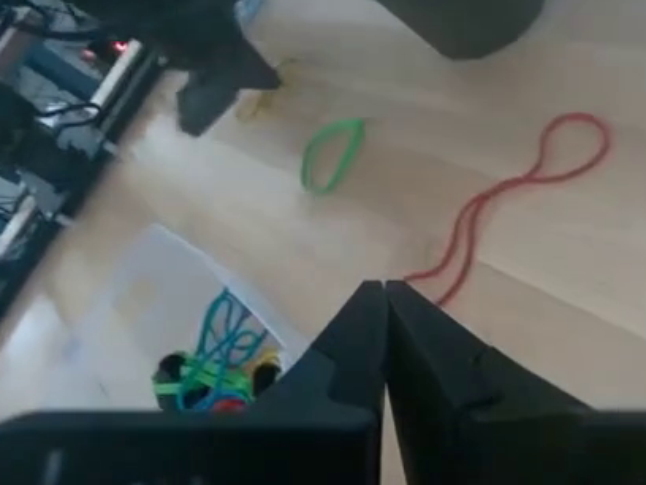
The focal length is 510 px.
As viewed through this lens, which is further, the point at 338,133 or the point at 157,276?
the point at 157,276

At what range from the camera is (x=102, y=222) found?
599 millimetres

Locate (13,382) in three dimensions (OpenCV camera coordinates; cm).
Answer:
(-33.3, 15.1, 56.8)

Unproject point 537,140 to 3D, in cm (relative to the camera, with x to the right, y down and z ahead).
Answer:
(12.0, -5.7, 27.9)

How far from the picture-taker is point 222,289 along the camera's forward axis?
0.40 meters

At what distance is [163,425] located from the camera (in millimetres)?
34

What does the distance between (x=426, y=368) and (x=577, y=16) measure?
30.2 cm

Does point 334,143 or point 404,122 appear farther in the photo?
point 334,143

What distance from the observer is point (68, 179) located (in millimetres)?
640

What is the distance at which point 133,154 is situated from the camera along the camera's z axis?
2.056 ft

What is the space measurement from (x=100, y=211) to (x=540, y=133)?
511mm

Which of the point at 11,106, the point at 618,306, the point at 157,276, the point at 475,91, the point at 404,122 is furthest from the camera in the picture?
the point at 11,106

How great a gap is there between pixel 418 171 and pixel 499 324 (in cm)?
11.6

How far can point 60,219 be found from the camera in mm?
647

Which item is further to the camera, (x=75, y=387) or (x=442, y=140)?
(x=75, y=387)

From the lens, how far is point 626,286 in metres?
0.22

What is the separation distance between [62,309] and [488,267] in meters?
0.48

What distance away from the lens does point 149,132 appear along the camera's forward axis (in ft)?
2.05

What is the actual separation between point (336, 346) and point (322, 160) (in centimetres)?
32.7

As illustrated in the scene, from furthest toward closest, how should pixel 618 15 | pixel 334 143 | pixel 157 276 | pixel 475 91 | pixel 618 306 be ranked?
pixel 157 276 → pixel 334 143 → pixel 475 91 → pixel 618 15 → pixel 618 306

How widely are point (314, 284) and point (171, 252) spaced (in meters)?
0.19

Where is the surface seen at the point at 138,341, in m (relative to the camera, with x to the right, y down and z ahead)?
(-0.157, 0.084, 0.447)

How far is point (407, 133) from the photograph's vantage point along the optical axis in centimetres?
34.7
